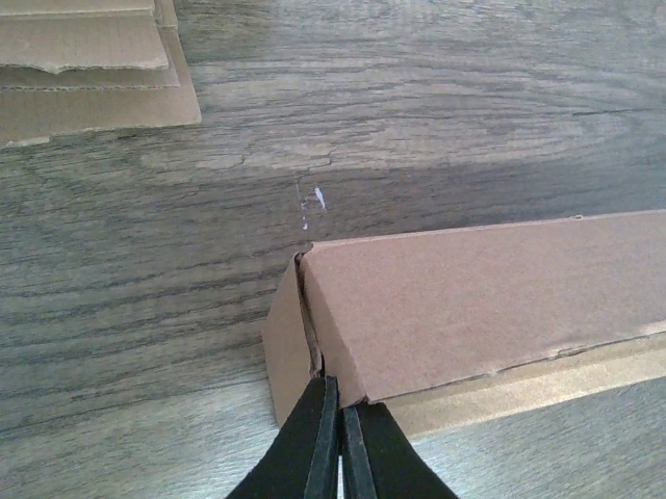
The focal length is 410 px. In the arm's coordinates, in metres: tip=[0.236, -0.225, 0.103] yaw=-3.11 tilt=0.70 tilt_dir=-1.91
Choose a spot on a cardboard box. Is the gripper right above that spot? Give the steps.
Cardboard box: pixel (459, 326)
Spot straight below the gripper: (290, 377)
Gap right in the picture ≈ 0.024 m
Gap up in the picture ≈ 0.016 m
Picture right, in the arm's axes = (cos(yaw), sin(yaw)) = (cos(-3.11), sin(-3.11)) = (-1.000, -0.032)
Picture up, in the arm's axes = (-sin(yaw), cos(yaw)) = (0.032, -1.000)
Move = gap right · picture right + gap up · picture up = 0.024 · (-1.000, -0.032) + 0.016 · (0.032, -1.000) = (-0.023, -0.017) m
Target = tip + move = (0.236, -0.225) + (-0.023, -0.017) = (0.213, -0.242) m
Length of the move = √((-0.023)² + (-0.017)²) = 0.029 m
Lined up (within 0.02 m)? 0.029 ≥ 0.02, so no
